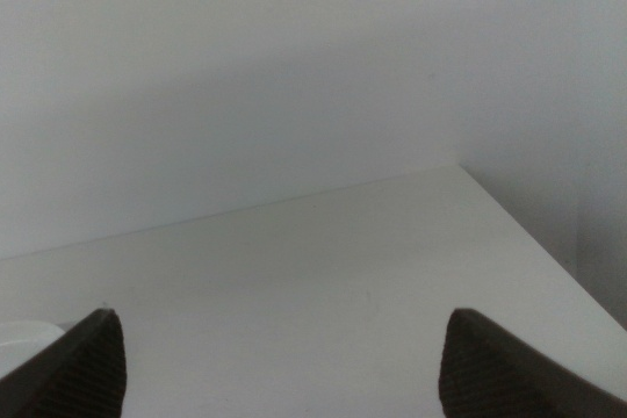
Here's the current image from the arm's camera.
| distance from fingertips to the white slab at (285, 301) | 34 centimeters |
